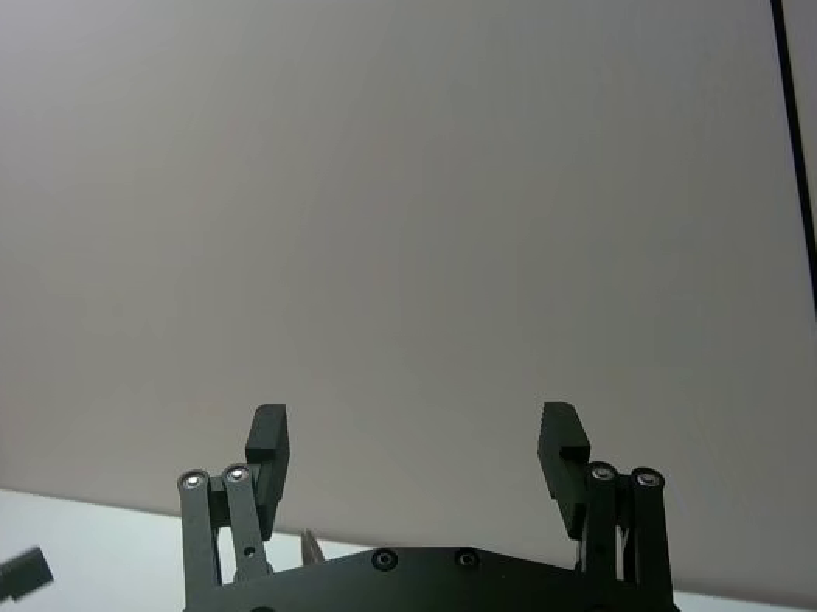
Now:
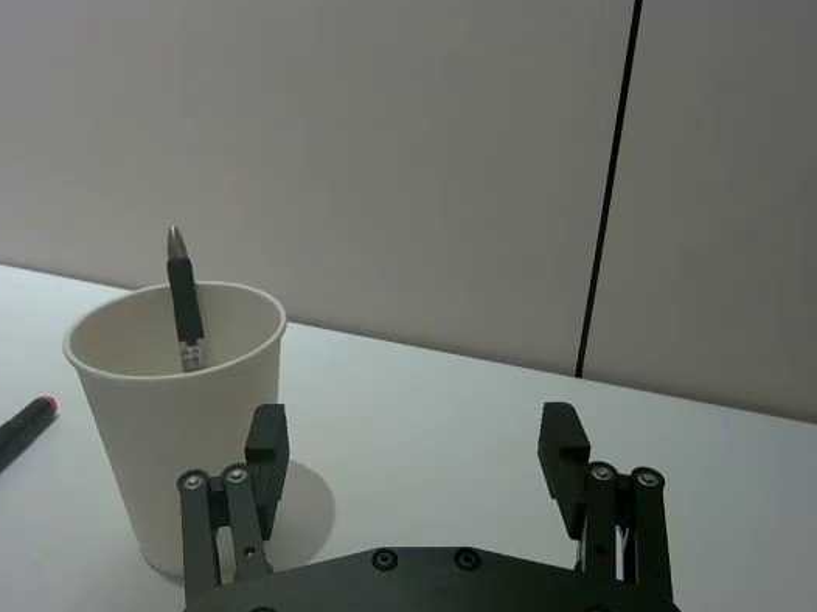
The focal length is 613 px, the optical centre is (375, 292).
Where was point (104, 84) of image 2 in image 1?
[242, 338]
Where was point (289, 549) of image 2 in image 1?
out of view
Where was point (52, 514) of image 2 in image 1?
out of view
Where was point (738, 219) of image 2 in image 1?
out of view
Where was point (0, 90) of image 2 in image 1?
[157, 357]
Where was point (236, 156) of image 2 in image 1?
[374, 388]
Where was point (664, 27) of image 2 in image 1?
out of view
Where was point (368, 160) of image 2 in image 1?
[514, 375]
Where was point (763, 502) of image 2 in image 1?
out of view
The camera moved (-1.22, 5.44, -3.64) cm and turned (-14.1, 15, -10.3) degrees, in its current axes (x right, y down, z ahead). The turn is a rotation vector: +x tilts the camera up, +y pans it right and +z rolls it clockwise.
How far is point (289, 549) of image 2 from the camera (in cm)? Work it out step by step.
Match in image 1: out of view, so can't triangulate
Depth: about 29.0 cm
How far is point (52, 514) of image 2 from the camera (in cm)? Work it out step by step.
Match in image 1: out of view, so can't triangulate
Depth: about 30.6 cm
